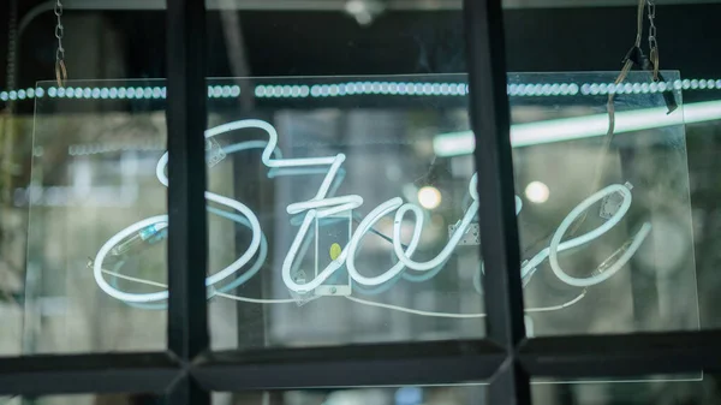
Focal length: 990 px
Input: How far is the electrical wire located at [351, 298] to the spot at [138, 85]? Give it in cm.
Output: 37.9
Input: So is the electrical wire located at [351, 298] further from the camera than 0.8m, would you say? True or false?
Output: True
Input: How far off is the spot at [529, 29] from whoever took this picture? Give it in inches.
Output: 51.7
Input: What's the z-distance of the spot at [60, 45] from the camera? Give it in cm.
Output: 124.6
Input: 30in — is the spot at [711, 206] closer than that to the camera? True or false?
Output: False
